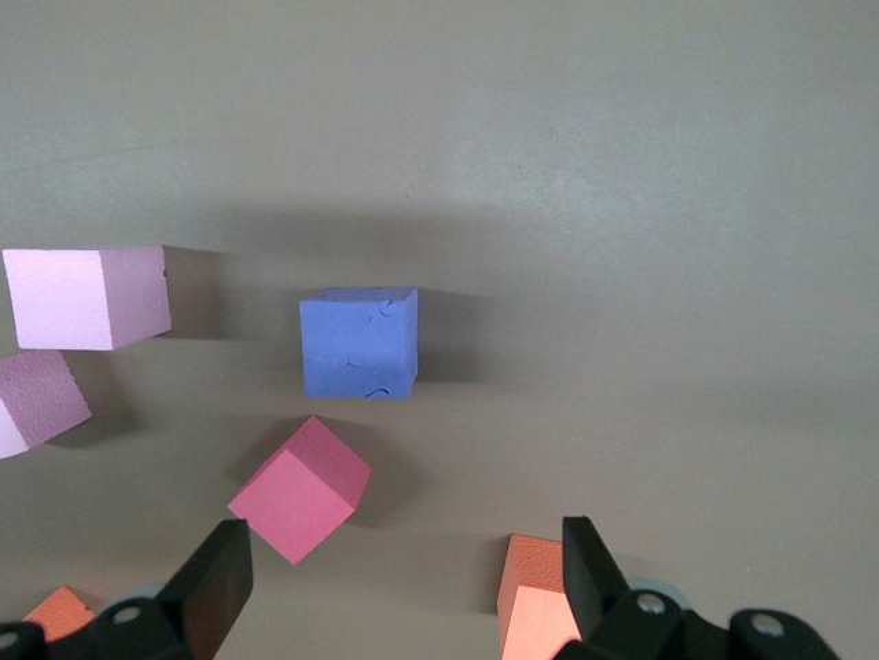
If the photo is cropped starting at the lower edge, would the purple-blue block at 359,330 be removed before the orange block at 539,626? Answer: No.
Sliding the purple block at 41,398 straight sideways out of the frame, which way is the longer trip, right or left? Answer: Right.
Loading items starting from the right side of the image, is the purple-blue block at 359,330 loaded after or before the purple block at 41,398? Answer: Before.
Within the frame, could more equal-width items be lined up side by side to the left of the pink block at 306,488 than to its right? Answer: No.
If the orange block at 539,626 were turned to face toward the pink block at 306,488, which way would it face in the image, left or right? Answer: Left.
Turn the picture a full 360 degrees. Is the purple-blue block at 359,330 now to the right or left of the orange block at 539,626? Answer: Left.
